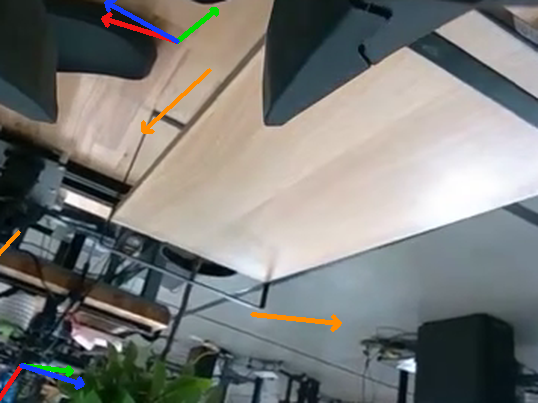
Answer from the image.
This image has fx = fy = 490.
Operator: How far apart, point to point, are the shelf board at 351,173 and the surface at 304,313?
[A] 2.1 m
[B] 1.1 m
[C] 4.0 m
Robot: [C] 4.0 m
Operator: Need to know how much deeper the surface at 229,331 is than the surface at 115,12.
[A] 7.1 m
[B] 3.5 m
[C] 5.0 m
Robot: [C] 5.0 m
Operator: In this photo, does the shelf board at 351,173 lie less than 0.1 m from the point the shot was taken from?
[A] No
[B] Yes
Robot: [A] No
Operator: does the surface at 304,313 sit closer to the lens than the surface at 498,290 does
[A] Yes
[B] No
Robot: [B] No
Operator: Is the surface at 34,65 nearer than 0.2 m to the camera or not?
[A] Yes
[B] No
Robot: [A] Yes
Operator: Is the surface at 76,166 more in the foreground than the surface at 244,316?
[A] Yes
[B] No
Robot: [A] Yes
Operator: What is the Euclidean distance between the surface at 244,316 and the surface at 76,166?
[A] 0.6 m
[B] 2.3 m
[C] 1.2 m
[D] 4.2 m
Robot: [D] 4.2 m
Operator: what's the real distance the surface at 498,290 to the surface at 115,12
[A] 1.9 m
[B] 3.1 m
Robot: [B] 3.1 m
